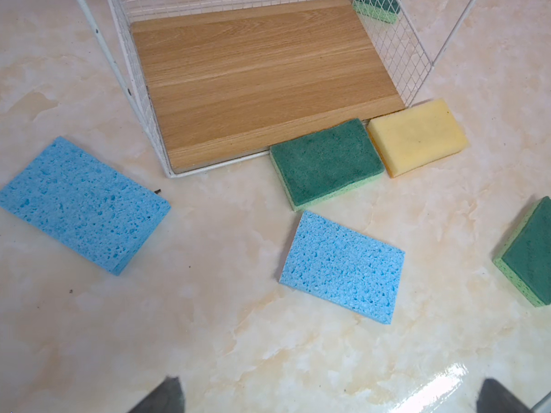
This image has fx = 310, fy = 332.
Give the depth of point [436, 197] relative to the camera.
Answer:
It's roughly 351 millimeters from the lens.
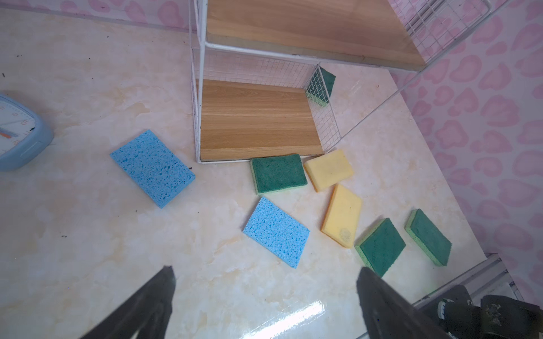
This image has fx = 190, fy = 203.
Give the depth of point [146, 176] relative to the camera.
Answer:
It's roughly 323 millimeters from the lens.
